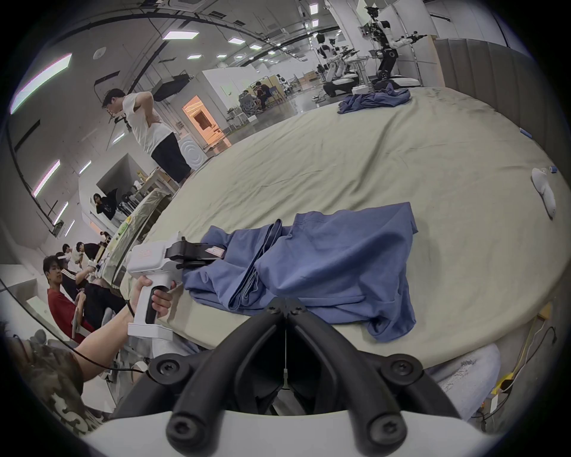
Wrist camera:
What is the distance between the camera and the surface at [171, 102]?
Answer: 491.1 cm
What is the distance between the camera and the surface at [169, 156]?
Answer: 117.9 cm
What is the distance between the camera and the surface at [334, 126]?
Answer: 52.2 cm
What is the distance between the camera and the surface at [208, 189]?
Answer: 66.3 cm
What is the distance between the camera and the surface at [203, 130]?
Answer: 608.9 cm
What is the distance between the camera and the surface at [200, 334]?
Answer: 22.3 cm
